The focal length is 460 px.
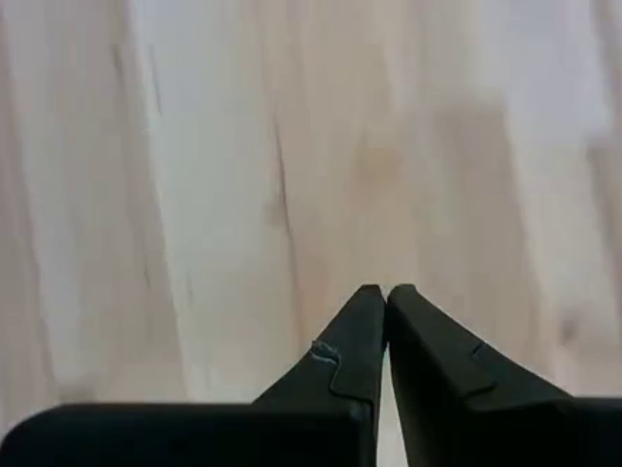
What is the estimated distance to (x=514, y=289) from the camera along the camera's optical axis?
0.551 ft

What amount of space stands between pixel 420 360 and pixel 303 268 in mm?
95

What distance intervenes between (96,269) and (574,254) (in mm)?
175

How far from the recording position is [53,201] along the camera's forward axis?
0.169 m

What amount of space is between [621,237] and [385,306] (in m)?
0.130

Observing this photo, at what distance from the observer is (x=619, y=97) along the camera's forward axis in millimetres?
170

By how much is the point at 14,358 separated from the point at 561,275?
0.198 m

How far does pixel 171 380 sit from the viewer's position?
0.167 meters

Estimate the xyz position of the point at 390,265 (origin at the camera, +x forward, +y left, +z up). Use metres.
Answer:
(0.168, -0.029, -0.012)

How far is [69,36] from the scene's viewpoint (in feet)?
0.559

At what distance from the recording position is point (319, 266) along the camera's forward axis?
0.168 meters

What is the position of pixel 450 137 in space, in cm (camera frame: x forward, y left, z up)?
(17.0, -5.2, 3.6)

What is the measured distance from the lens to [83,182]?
0.554ft

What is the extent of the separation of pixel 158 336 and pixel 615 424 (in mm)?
156

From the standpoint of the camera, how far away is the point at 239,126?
0.170 m

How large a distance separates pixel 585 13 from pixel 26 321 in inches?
9.32

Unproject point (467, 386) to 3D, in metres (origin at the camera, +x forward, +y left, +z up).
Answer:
(0.061, -0.021, -0.021)

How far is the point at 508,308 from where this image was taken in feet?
0.550
